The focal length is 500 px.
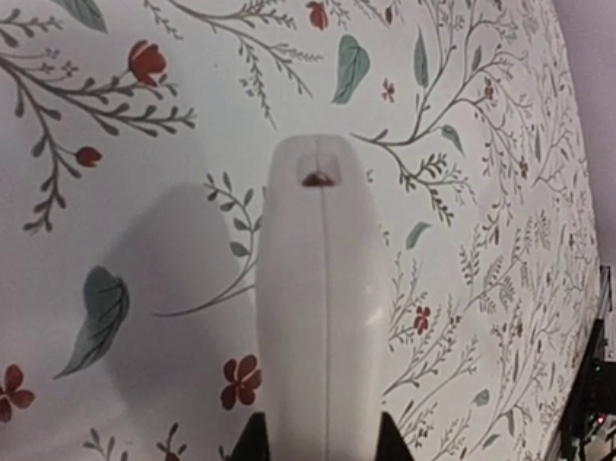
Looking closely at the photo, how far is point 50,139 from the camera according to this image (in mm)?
102

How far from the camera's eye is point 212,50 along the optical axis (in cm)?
13.7

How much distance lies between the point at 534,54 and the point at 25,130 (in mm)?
417

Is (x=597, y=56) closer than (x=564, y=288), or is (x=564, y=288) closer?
(x=564, y=288)

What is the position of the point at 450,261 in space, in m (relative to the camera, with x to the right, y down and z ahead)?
(0.071, 0.016, 0.242)

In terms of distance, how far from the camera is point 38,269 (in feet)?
0.328

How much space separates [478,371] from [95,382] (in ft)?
0.725

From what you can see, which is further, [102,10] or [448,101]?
[448,101]

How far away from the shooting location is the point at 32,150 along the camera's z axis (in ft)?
0.325

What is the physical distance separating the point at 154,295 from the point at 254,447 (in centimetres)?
5.4

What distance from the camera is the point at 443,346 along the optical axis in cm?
23.5

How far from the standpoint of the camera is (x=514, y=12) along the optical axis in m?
0.357

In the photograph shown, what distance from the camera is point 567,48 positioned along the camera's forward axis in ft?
1.770

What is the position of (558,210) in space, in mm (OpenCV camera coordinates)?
(225, -14, 410)

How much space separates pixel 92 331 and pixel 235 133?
0.069m

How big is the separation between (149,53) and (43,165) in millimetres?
42

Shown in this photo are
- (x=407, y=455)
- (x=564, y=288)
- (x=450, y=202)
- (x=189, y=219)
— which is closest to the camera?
(x=407, y=455)

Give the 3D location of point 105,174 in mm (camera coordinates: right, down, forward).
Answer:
(-49, -13, 113)

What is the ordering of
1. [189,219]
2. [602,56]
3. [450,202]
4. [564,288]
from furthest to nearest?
1. [602,56]
2. [564,288]
3. [450,202]
4. [189,219]

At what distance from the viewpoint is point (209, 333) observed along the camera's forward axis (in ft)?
0.442

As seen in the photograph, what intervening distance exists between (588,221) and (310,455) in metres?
0.567

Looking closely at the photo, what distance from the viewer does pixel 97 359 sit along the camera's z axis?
0.360 feet

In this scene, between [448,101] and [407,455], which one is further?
[448,101]
